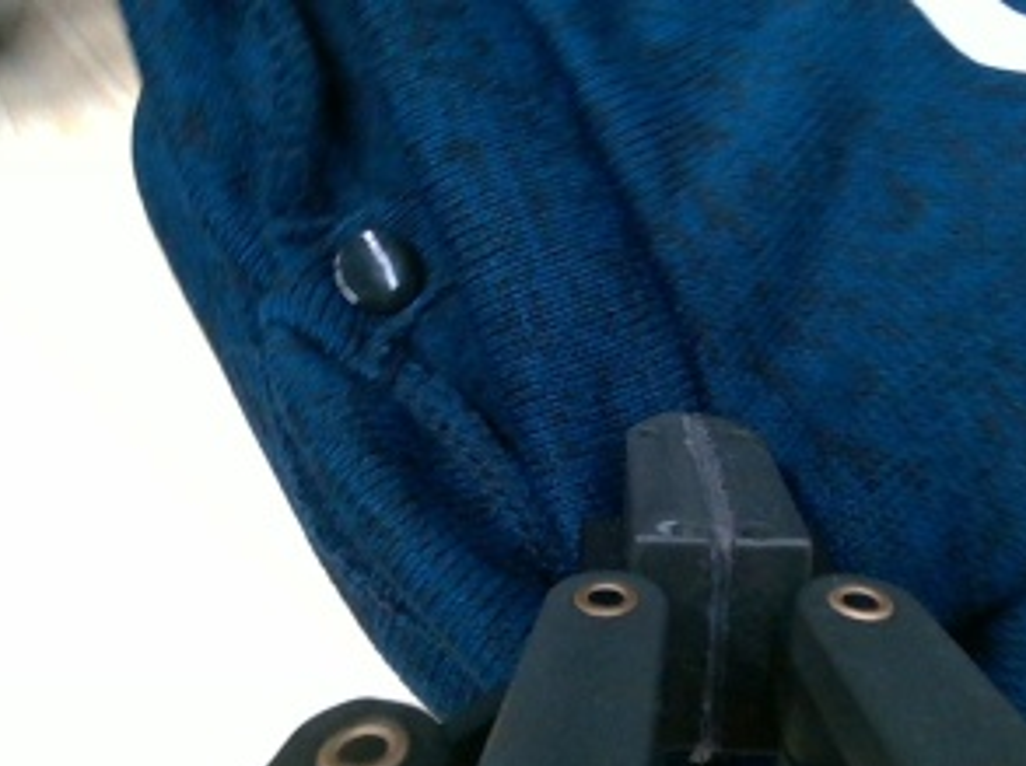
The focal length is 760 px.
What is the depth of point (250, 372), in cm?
12.7
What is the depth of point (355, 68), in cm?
15.0
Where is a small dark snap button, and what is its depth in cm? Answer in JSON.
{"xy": [379, 267], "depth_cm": 12.4}
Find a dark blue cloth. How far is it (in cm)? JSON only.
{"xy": [985, 274], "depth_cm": 12.1}
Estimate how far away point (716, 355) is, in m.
0.120
